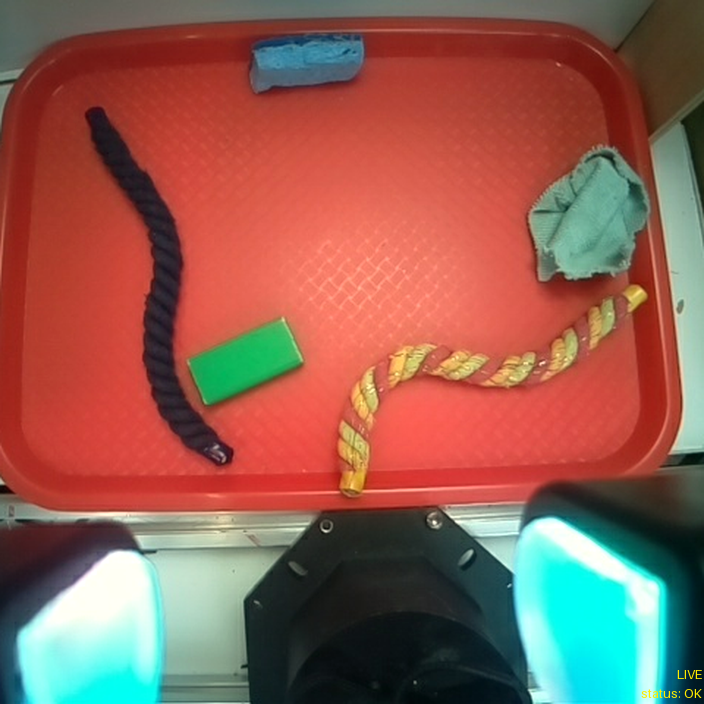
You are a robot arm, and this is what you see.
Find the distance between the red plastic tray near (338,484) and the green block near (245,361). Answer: 84 millimeters
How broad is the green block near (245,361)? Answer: 29 millimeters
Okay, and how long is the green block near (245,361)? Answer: 61 millimeters
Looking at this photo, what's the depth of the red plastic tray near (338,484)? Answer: 261 millimeters
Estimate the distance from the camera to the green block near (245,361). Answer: 269 millimeters
